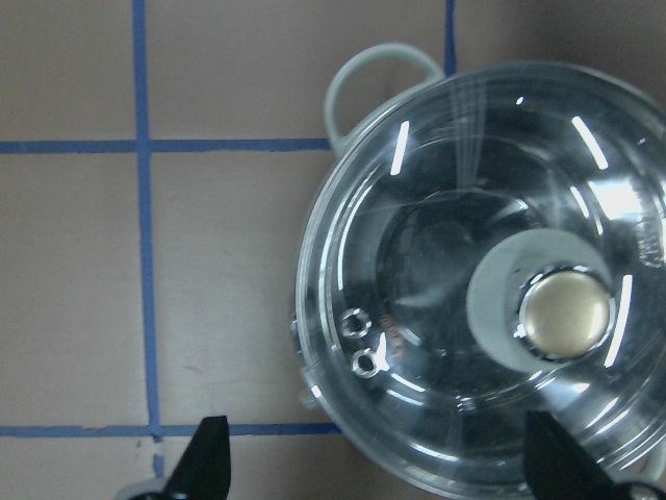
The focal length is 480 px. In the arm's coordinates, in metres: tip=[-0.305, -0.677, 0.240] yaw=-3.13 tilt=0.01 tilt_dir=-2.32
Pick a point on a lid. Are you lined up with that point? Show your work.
Lid: pixel (482, 285)
Spot straight below the gripper: (354, 317)
Error right in the image ≈ 0.056 m
Error up in the image ≈ 0.034 m
Image right, in the arm's axes = (cos(yaw), sin(yaw)) = (cos(-3.13), sin(-3.13)) = (-1.000, -0.012)
Image up, in the arm's axes = (-sin(yaw), cos(yaw)) = (0.012, -1.000)
Move = error right · image right + error up · image up = 0.056 · (-1.000, -0.012) + 0.034 · (0.012, -1.000) = (-0.056, -0.035) m
Target = tip + move = (-0.305, -0.677) + (-0.056, -0.035) = (-0.361, -0.712) m
Length of the move = √((-0.056)² + (-0.035)²) = 0.066 m
Lined up (within 0.02 m)? 0.066 ≥ 0.02, so no
